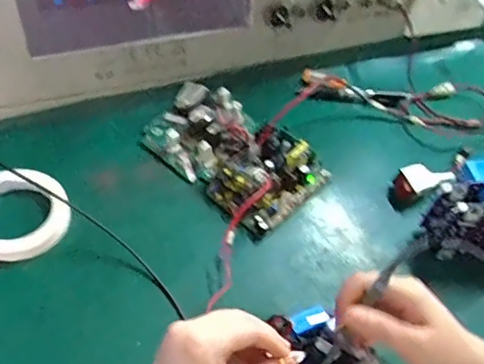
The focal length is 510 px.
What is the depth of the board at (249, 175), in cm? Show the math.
Edge pixels: (226, 215), (308, 142)
Actual size: about 11.9 cm
Apparent size = sqrt((308 - 226)^2 + (215 - 142)^2) = 110 px
Distance from the camera = focal length * actual size / apparent size = 510 * 11.9 / 110 = 55.2 cm
